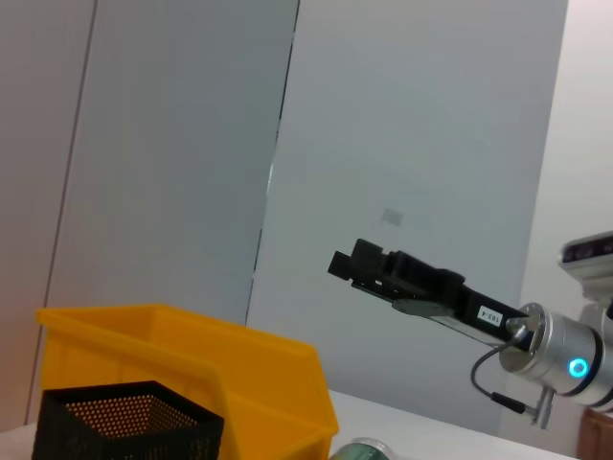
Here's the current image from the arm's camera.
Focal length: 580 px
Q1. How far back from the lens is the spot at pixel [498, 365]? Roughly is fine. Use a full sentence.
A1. The z-distance from the camera to the spot at pixel [498, 365] is 85 cm.

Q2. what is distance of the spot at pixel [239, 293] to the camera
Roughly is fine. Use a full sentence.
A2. From the lens, the spot at pixel [239, 293] is about 88 cm away.

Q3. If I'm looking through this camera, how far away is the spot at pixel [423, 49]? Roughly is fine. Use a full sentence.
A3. The spot at pixel [423, 49] sits 89 cm from the camera.

